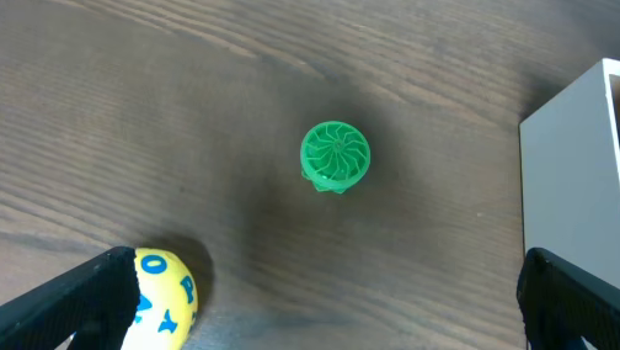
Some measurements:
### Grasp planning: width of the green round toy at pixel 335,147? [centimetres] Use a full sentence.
The real width of the green round toy at pixel 335,147 is roughly 5.0 centimetres.

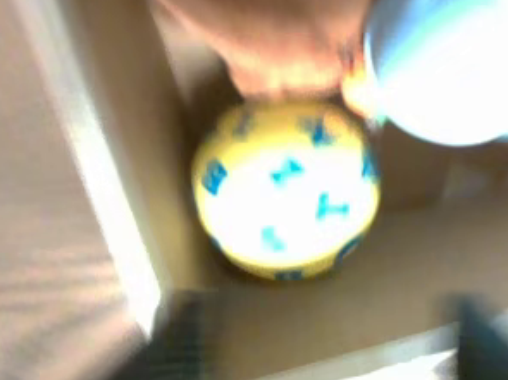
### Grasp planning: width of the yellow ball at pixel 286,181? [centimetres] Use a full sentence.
The real width of the yellow ball at pixel 286,181 is roughly 6.2 centimetres.

